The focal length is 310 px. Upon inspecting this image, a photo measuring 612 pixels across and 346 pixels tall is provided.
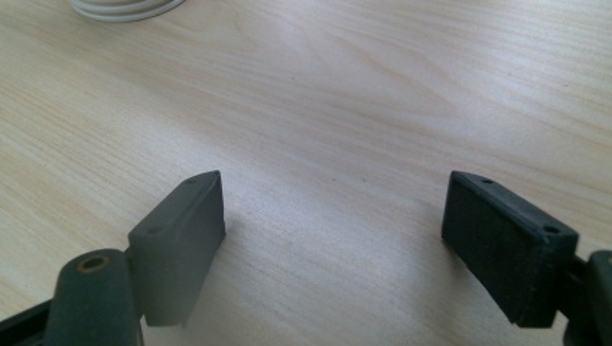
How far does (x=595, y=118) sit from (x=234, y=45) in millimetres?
160

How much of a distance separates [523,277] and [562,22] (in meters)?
0.161

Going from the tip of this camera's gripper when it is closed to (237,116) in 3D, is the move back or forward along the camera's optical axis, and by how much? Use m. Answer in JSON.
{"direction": "forward", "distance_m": 0.019}

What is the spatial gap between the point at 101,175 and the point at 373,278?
106 mm

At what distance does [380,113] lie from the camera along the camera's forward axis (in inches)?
5.15

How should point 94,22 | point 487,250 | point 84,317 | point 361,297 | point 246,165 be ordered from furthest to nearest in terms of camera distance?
point 94,22, point 246,165, point 361,297, point 487,250, point 84,317

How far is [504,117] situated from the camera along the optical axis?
129mm

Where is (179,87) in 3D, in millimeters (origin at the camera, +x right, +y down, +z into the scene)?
(-56, -38, 140)

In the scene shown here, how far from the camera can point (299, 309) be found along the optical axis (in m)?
0.095

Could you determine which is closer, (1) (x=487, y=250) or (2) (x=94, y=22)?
(1) (x=487, y=250)

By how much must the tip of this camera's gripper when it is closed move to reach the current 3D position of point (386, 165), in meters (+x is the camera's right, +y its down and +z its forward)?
(0.022, -0.009, 0.006)

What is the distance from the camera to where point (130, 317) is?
4.7 centimetres

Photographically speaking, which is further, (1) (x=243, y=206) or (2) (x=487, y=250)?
(1) (x=243, y=206)

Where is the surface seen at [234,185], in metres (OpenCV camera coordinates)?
(-0.026, 0.005, 0.115)

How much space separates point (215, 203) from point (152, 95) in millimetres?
79

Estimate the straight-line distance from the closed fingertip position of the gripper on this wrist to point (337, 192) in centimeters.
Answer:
0.3

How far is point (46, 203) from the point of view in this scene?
11.3cm

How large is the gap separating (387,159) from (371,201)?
0.019 meters

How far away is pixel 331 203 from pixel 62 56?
0.487ft

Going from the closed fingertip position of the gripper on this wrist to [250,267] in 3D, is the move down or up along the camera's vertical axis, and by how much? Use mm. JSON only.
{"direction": "down", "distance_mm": 24}

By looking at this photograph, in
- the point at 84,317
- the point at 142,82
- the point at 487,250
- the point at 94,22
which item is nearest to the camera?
the point at 84,317

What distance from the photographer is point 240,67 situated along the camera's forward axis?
0.476ft

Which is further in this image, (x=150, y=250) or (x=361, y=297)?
(x=361, y=297)

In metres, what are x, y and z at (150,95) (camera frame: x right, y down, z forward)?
(-0.068, -0.034, 0.138)

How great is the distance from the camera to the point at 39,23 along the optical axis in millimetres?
163

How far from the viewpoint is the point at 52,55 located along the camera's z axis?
0.495 feet

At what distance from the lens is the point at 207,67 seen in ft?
0.477
